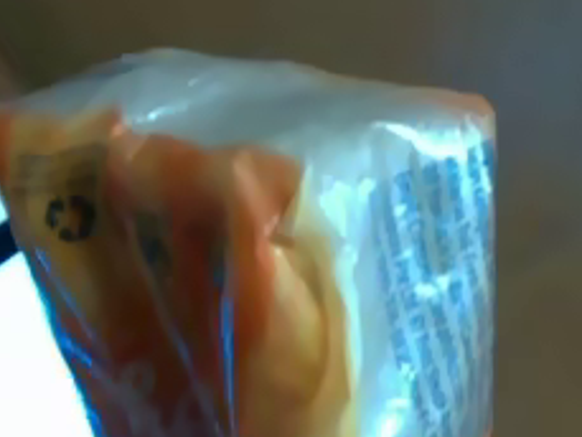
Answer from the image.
Q1. What is the depth value of the orange crinkly plastic packet at (250, 313)?
A1. Depth: 6.9cm.

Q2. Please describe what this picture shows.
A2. The picture shows a blurry close-up of a shiny plastic packet with orange and yellow colouring on one side and rows of blue print on a whitish panel, set against a dim brownish background.

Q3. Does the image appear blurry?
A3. Yes, the image appears blurry.

Q4. Guess how far pixel (130, 148) is from the lens.
A4. Its depth is about 7.5cm.

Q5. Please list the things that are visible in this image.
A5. A shiny printed plastic packet, a bright white area at the left edge and a plain brownish background are visible.

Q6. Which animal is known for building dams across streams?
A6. The beaver

